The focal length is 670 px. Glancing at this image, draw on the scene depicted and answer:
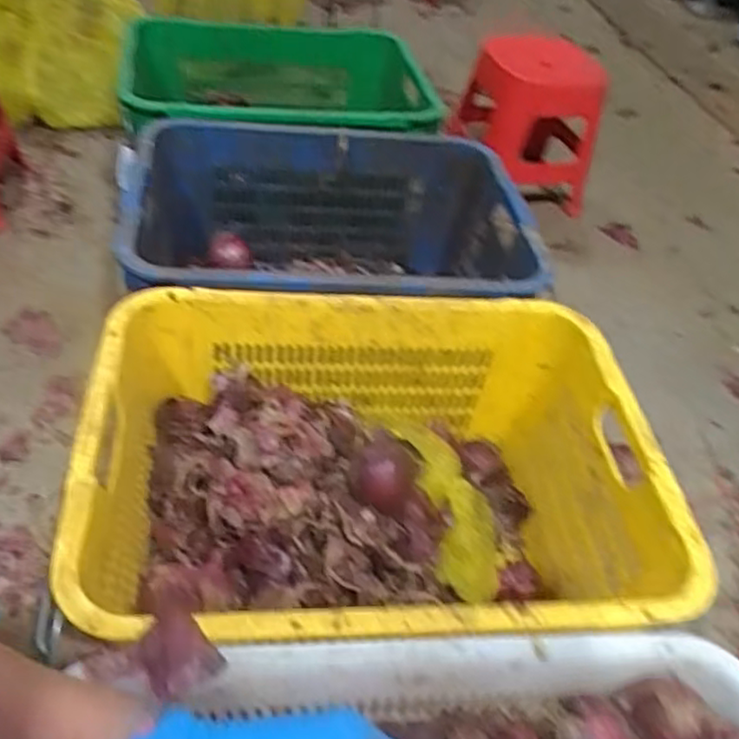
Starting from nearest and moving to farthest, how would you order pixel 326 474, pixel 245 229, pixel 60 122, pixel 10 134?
1. pixel 326 474
2. pixel 245 229
3. pixel 10 134
4. pixel 60 122

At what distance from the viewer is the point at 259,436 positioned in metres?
0.813

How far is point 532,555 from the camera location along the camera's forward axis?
96.5 centimetres

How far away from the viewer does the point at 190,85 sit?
148.5cm

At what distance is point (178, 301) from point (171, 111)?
507 mm

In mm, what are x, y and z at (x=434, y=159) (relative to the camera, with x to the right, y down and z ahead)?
(113, -367, 1187)

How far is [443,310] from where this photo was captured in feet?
2.871

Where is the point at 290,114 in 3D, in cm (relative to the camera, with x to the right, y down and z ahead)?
(-14.4, -45.5, 120.0)

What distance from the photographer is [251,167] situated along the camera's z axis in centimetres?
118.8

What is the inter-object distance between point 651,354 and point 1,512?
115.9 centimetres

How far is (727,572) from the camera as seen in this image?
1.006 metres

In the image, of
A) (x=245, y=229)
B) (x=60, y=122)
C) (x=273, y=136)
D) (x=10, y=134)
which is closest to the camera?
(x=273, y=136)

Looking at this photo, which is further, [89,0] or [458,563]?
[89,0]

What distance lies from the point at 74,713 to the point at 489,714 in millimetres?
455

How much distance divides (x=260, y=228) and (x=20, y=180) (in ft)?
1.952

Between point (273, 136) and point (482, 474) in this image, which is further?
point (273, 136)

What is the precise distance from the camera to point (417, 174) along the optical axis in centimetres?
121.9

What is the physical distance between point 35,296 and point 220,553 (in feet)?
2.390

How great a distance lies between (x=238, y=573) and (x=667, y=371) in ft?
3.004

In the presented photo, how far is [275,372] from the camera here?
90.7 centimetres

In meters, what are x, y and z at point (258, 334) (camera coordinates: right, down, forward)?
(-0.144, -0.045, 0.856)

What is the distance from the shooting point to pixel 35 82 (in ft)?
4.947

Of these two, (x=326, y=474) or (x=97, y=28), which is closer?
(x=326, y=474)
